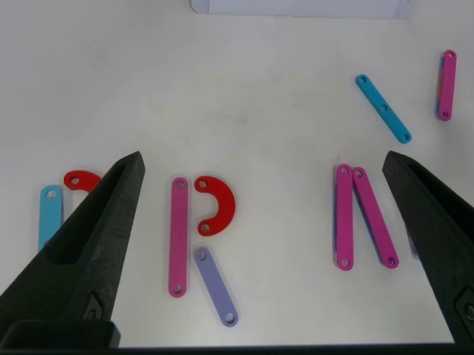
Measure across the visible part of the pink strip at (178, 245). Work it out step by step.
Physical size: about 12.9 cm
Endpoints: (177, 297), (181, 177)
Size in the image = sqrt((181 - 177)^2 + (297 - 177)^2) = 120 px
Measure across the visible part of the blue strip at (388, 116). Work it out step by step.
Physical size: about 11.8 cm
Endpoints: (358, 76), (408, 142)
Size in the image = sqrt((408 - 358)^2 + (142 - 76)^2) = 83 px
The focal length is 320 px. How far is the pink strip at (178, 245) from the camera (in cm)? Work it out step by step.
Depth = focal length * physical size / size in the image = 320 * 12.9 / 120 = 34.4 cm
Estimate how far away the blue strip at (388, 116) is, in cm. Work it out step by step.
Depth = focal length * physical size / size in the image = 320 * 11.8 / 83 = 45.5 cm
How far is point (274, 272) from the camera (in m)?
0.360
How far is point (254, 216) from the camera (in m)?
0.374
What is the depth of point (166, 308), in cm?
32.9
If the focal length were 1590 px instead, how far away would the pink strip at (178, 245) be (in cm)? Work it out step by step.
Depth = focal length * physical size / size in the image = 1590 * 12.9 / 120 = 170.9 cm
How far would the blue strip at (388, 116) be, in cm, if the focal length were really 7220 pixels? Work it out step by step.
Depth = focal length * physical size / size in the image = 7220 * 11.8 / 83 = 1026.5 cm
